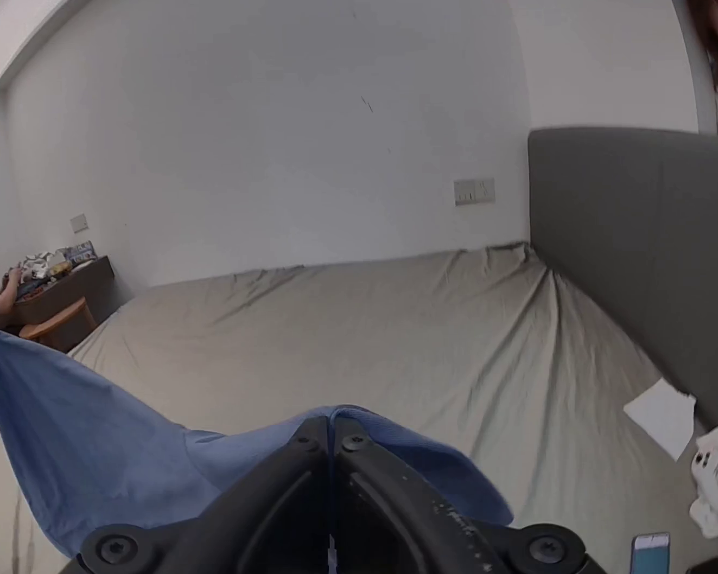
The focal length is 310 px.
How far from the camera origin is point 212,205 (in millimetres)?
1275

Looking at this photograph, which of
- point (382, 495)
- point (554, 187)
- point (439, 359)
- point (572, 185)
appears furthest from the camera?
point (554, 187)

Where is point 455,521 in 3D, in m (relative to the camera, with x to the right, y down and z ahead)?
(0.022, 0.051, 0.052)

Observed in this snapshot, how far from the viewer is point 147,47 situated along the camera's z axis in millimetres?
931

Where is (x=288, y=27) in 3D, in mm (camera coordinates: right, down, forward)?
(-263, -1054, 934)

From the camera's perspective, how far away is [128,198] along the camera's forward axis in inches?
49.83

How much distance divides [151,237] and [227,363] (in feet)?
3.42

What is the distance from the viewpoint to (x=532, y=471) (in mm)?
388

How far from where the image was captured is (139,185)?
123.7cm

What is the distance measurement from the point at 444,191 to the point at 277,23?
3.278ft

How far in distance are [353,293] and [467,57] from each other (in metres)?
1.04

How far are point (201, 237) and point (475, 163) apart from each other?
4.206ft

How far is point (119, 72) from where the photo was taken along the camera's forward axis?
974 mm

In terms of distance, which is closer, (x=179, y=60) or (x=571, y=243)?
(x=571, y=243)

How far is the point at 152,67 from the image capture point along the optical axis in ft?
3.22

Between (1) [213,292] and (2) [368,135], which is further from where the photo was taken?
(1) [213,292]

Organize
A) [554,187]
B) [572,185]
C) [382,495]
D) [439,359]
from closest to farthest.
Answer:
[382,495], [439,359], [572,185], [554,187]

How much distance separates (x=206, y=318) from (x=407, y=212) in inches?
35.34

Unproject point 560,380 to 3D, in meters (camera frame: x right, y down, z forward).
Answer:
(0.427, 0.195, 0.545)

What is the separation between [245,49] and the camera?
97.4 centimetres

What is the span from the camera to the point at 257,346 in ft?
2.73

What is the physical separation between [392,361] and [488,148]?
0.95 metres

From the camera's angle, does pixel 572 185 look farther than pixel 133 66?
No
